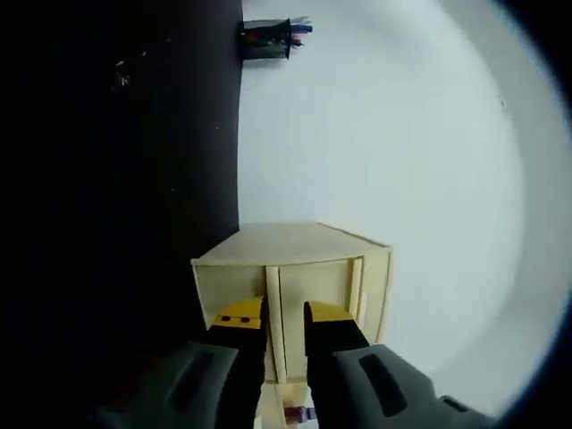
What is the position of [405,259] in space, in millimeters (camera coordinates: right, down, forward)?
(255, 99, 352)

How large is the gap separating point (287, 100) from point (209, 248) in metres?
0.307

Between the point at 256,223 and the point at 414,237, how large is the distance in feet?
1.101

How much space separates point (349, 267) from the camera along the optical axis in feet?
0.399

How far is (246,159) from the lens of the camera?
321 millimetres

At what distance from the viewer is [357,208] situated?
13.27 inches

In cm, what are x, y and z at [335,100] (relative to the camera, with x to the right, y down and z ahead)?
(9.4, -23.2, 32.6)

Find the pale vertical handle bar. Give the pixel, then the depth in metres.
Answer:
[274, 313], 0.118 metres

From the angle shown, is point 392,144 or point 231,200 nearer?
point 231,200

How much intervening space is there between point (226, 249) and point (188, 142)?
0.094 metres

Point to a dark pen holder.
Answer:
[264, 37]

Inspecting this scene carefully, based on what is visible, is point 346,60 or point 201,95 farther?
point 346,60

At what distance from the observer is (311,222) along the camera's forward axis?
0.323 metres

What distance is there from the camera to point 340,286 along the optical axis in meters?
0.122

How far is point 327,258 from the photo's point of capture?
122mm

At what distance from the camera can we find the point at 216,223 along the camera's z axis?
0.622 ft

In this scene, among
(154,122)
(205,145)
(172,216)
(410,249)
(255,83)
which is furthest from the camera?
(410,249)

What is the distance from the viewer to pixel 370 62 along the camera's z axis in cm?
33.0

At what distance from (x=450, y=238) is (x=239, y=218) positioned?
52.2cm
